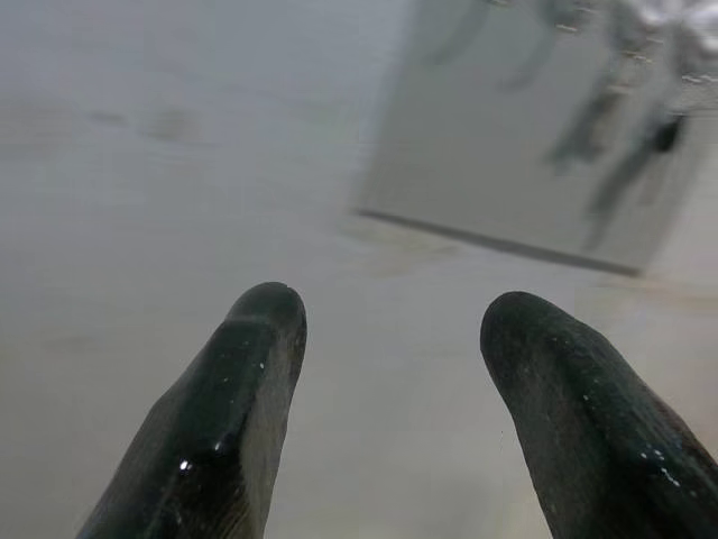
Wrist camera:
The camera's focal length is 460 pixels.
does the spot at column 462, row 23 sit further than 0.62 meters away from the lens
No
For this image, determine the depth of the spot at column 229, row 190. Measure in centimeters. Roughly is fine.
Depth: 33 centimeters.
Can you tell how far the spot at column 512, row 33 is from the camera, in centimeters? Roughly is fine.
That's 33 centimeters.
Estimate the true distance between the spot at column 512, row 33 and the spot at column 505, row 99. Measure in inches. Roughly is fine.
The distance is about 2 inches.
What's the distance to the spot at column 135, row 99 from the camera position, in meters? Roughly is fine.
The depth is 0.30 meters.
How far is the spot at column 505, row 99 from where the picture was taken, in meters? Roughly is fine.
Estimated at 0.34 meters.
